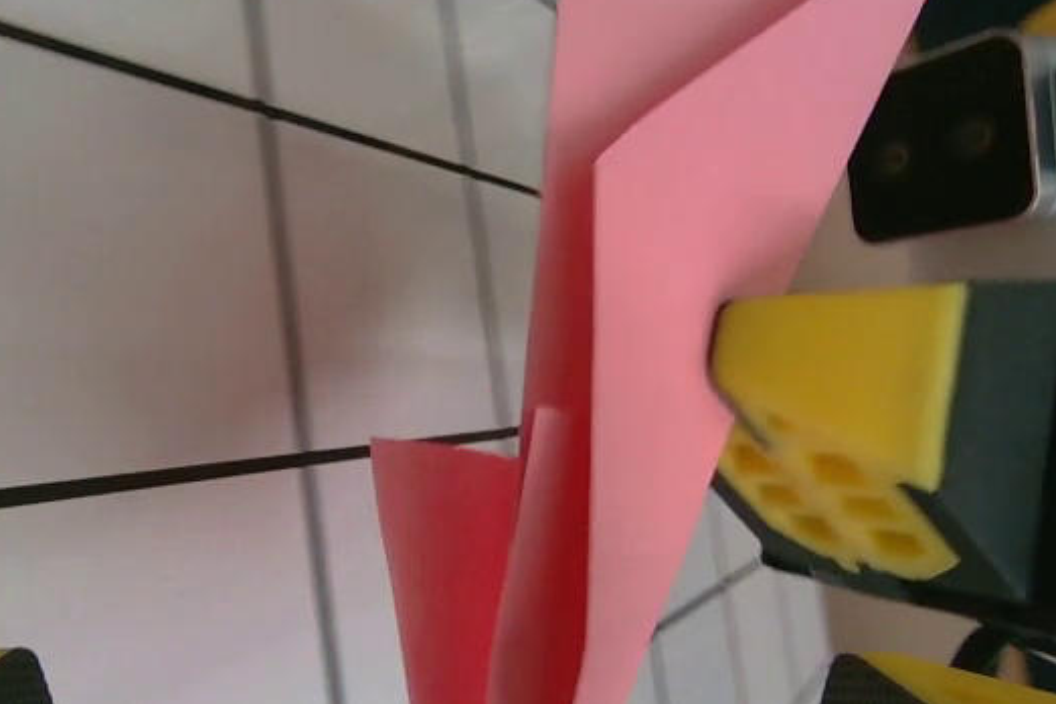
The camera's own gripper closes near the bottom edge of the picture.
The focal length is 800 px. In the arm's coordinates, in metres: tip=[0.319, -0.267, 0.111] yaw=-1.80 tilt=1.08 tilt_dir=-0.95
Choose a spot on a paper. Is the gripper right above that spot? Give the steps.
Paper: pixel (725, 57)
Spot straight below the gripper: (25, 653)
Error right in the image ≈ 0.044 m
Error up in the image ≈ 0.099 m
Image right, in the arm's axes = (cos(yaw), sin(yaw)) = (cos(-1.80), sin(-1.80)) = (-0.227, -0.974)
Image up, in the arm's axes = (-sin(yaw), cos(yaw)) = (0.974, -0.227)
Move = error right × image right + error up × image up = 0.044 × (-0.227, -0.974) + 0.099 × (0.974, -0.227) = (0.086, -0.065) m
Target = tip + move = (0.319, -0.267) + (0.086, -0.065) = (0.405, -0.332) m
Distance to move = √(0.086² + (-0.065)²) = 0.108 m
Lined up (within 0.02 m)? 0.108 ≥ 0.02, so no
